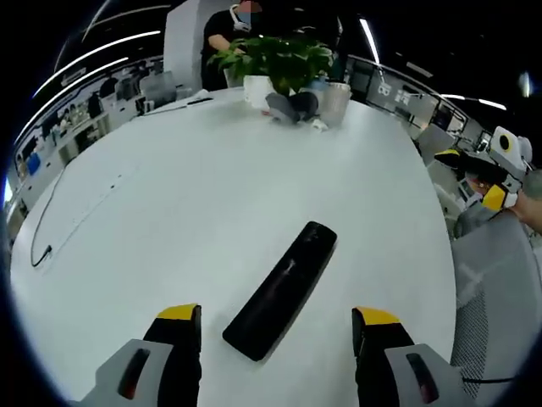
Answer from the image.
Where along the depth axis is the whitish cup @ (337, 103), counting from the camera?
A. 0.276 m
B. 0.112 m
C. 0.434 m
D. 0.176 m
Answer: C
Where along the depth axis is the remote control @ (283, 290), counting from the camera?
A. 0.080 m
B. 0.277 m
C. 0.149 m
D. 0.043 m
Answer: C
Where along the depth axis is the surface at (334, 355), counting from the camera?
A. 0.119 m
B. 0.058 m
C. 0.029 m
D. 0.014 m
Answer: A
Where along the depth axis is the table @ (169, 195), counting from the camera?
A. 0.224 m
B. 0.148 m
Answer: A
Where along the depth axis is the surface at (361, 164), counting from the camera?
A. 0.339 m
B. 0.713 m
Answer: A
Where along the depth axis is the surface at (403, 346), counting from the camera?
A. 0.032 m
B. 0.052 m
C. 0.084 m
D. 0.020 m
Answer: B
